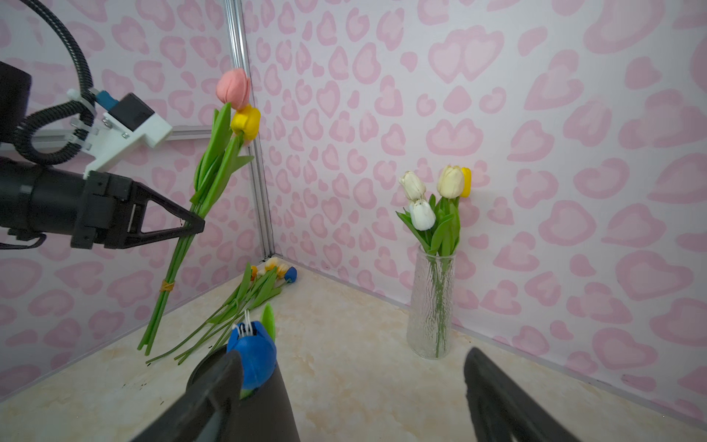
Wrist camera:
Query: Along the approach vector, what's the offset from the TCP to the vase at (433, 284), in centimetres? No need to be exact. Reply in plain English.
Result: Measured along the approach axis, the fingertips are short of the vase at (433, 284) by 28 cm.
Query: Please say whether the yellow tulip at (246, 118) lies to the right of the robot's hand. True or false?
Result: false
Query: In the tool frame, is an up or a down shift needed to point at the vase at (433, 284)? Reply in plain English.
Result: In the end effector's frame, pointing straight at the vase at (433, 284) requires the gripper to move down.
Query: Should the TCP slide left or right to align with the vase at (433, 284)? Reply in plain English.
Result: The lateral correction needed for the vase at (433, 284) is to the right.
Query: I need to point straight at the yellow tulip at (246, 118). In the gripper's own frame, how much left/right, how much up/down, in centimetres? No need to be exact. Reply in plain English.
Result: Aligning the claw with the yellow tulip at (246, 118) in the gripper's frame takes 13 cm to the left and 6 cm up.
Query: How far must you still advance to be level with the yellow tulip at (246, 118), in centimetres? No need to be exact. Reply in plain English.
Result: To be level with the yellow tulip at (246, 118), the gripper must still advance 27 cm.
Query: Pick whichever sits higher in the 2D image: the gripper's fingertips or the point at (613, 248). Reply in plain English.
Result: The point at (613, 248) is higher in the 2D image.
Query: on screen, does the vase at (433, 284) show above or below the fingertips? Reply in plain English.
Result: In the photo, the vase at (433, 284) is above the fingertips.
